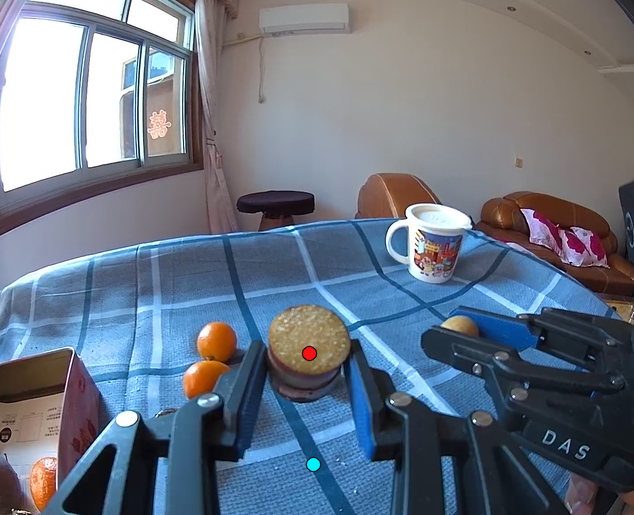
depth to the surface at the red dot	0.10 m
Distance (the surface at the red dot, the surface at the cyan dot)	0.10 m
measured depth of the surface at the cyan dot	0.14 m
